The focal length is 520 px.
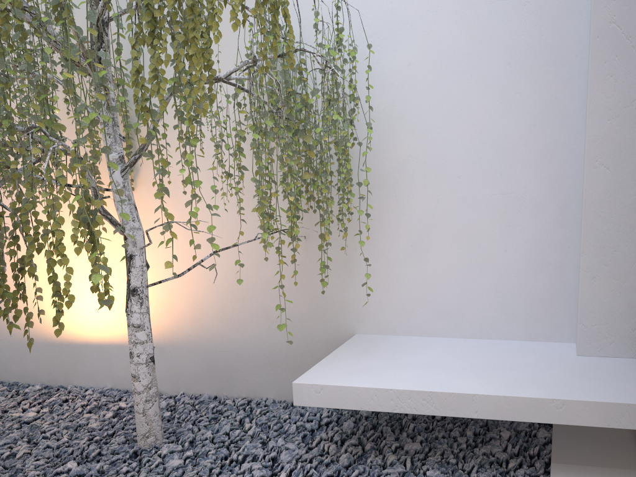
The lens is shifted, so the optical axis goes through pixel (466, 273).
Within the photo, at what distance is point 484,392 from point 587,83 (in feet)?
4.61

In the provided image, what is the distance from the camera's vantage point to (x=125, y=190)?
7.53 feet

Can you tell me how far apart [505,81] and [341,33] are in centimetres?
76

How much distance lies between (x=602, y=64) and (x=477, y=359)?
138 cm

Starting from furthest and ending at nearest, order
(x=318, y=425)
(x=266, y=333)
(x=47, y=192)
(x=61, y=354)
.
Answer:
1. (x=61, y=354)
2. (x=266, y=333)
3. (x=318, y=425)
4. (x=47, y=192)

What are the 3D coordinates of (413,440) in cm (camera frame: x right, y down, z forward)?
(-23, 81, 253)

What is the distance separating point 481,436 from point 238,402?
4.70 feet

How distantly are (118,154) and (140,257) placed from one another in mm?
457

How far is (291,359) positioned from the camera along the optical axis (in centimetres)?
292

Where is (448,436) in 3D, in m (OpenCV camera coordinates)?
(-0.07, 0.80, 2.56)

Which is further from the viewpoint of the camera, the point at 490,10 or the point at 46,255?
the point at 490,10

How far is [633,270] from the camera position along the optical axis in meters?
2.31

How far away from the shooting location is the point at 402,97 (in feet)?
8.37

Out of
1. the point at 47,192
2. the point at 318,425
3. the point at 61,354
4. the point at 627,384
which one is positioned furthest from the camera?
the point at 61,354

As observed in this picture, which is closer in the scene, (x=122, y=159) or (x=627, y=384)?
(x=627, y=384)

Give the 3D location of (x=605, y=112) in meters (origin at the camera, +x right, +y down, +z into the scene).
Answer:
(0.58, -0.69, 2.22)

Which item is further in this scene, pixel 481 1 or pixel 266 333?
pixel 266 333

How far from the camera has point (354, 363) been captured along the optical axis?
2370mm

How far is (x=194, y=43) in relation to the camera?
152 centimetres

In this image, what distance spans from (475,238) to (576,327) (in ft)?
2.21

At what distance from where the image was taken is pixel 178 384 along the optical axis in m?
3.09

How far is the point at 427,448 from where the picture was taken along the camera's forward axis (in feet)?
7.99

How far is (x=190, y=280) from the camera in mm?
2953
